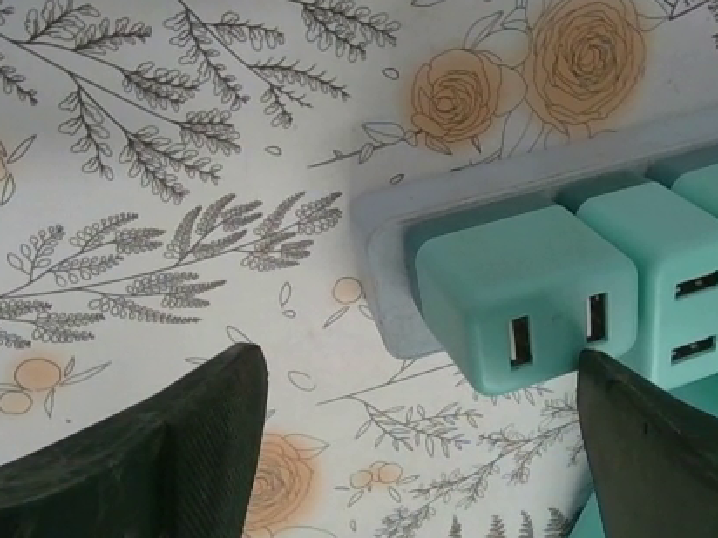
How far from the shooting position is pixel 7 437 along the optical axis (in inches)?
8.01

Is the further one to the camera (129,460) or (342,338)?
(342,338)

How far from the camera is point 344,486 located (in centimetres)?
24.3

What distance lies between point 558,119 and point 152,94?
0.377ft

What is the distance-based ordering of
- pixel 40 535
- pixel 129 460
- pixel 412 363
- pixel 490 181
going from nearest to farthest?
pixel 40 535, pixel 129 460, pixel 490 181, pixel 412 363

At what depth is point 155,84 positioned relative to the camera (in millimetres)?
173

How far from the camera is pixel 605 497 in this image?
121 mm

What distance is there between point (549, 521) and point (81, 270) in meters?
0.209

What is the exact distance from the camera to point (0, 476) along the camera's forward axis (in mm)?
83

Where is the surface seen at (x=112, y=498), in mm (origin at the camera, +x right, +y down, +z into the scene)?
(-28, 26, 80)

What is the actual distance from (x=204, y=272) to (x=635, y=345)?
0.117 m

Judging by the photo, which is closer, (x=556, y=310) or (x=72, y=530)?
(x=72, y=530)

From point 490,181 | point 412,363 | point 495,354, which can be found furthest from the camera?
point 412,363

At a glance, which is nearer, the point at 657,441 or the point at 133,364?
the point at 657,441

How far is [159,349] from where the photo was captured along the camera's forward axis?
0.203m

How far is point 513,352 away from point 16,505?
3.99 inches

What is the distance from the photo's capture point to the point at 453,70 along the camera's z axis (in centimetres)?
18.8

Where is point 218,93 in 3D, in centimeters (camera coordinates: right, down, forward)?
(-3.5, -4.5, 17.7)

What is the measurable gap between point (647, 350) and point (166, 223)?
127mm

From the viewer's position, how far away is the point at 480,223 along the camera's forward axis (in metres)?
0.173

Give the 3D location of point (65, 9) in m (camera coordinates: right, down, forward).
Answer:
(-0.067, -0.059, 0.161)

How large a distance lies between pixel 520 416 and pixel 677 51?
0.137 metres

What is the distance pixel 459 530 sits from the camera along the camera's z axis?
268 mm
